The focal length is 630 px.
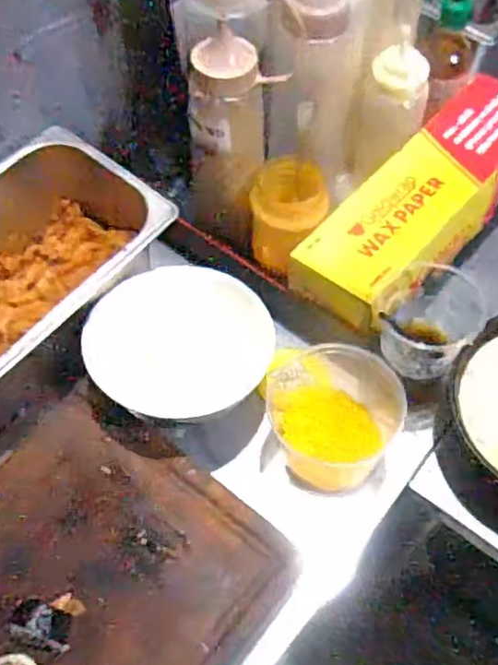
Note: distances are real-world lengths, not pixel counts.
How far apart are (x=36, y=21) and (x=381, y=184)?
13.96 inches

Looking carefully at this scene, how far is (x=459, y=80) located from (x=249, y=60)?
0.300 m

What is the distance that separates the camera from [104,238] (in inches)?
26.88

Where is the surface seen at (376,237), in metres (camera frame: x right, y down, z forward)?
(0.124, -0.091, 0.623)

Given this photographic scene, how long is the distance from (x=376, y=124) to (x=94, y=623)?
0.568m

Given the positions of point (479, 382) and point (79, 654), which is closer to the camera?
point (79, 654)

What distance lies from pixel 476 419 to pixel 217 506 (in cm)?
25.0

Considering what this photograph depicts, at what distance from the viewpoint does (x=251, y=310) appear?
613 mm

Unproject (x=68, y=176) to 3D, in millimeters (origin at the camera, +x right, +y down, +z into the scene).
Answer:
(-195, -167, 701)

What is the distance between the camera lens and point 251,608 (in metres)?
0.517

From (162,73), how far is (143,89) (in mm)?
26

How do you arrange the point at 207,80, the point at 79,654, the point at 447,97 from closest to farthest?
the point at 79,654, the point at 207,80, the point at 447,97

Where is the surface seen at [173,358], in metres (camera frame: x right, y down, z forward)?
(-0.070, 0.025, 0.587)

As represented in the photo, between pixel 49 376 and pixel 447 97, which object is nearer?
pixel 49 376

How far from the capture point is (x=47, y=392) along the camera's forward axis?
612 mm

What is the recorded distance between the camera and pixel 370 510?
0.596m

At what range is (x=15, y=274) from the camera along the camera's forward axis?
0.686 metres

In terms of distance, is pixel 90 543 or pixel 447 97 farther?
pixel 447 97

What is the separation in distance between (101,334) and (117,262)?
6.6 cm

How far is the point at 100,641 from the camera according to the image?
0.503 m

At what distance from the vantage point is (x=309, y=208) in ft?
2.088

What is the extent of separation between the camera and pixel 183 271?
0.621m

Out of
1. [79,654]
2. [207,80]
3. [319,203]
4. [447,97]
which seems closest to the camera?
[79,654]
